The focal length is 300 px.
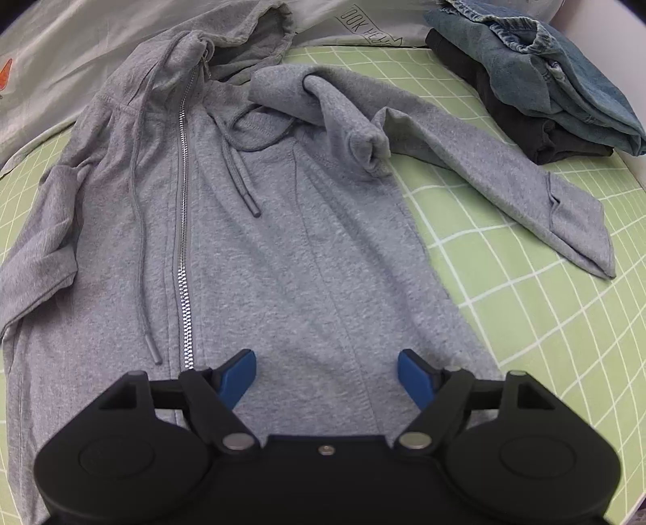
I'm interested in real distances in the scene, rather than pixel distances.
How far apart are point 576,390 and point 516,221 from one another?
150 millimetres

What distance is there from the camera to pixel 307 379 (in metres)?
0.149

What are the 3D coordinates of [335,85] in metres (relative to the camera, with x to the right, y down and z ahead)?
(0.004, -0.141, 0.183)

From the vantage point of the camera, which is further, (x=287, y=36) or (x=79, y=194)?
(x=287, y=36)

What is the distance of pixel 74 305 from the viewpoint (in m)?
0.158

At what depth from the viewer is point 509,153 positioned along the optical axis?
258 mm

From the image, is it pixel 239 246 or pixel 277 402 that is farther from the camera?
pixel 239 246

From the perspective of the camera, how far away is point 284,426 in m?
0.140

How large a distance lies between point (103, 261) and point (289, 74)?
190mm

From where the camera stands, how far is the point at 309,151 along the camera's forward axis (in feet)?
0.729

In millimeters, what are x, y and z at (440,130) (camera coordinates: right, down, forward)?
(107, -145, 251)

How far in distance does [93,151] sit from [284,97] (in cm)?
18.5

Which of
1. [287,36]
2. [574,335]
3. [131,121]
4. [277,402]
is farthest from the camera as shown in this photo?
[287,36]

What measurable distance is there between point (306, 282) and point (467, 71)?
37.2 cm

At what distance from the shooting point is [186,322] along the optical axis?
0.535 feet

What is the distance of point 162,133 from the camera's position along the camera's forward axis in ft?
0.675

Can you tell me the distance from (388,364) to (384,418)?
31 mm

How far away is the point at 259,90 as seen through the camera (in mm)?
203

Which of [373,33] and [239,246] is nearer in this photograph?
[239,246]

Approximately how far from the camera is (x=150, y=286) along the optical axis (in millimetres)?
169

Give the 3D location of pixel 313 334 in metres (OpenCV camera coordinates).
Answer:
(-0.009, 0.029, 0.158)

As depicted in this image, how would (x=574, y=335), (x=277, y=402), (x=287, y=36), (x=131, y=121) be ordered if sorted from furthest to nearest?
(x=287, y=36)
(x=131, y=121)
(x=574, y=335)
(x=277, y=402)

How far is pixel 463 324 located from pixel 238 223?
6.00 inches
